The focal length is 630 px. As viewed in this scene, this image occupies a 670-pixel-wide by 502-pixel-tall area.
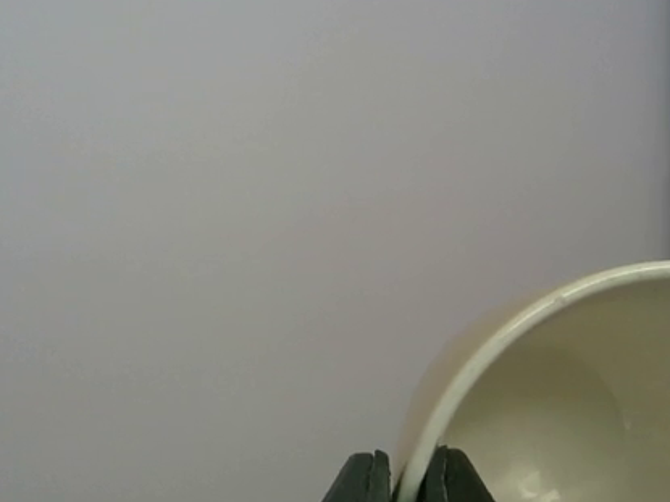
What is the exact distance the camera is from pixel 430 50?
0.57 meters

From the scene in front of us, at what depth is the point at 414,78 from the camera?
1.870ft

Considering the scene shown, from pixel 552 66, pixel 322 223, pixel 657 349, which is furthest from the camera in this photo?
pixel 552 66

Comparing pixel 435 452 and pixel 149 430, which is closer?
pixel 435 452

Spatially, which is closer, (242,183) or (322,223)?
(242,183)

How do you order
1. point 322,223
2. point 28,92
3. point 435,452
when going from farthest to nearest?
point 322,223 → point 28,92 → point 435,452

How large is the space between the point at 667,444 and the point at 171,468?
1.431 ft

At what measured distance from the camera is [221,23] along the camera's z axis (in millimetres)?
486

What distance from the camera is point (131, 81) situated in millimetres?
461

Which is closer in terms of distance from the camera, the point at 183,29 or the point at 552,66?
the point at 183,29

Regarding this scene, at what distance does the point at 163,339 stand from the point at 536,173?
40.6 cm

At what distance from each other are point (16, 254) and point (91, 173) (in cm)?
7.2

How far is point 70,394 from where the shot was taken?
0.46 m

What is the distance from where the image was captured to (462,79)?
59.4 centimetres

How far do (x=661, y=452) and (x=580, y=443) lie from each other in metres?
0.02

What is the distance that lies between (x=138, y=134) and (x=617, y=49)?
531 millimetres

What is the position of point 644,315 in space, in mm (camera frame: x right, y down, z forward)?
(63, 13, 122)

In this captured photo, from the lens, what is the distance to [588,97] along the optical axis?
0.68m

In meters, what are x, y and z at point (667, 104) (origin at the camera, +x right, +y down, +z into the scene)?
(0.408, -0.181, 0.741)

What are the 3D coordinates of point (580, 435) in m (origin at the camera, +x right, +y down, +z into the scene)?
(0.059, 0.045, 0.147)

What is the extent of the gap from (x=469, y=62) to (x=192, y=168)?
0.931 ft

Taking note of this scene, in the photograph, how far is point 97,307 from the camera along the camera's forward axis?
0.47 m

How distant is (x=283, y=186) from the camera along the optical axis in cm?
52.2
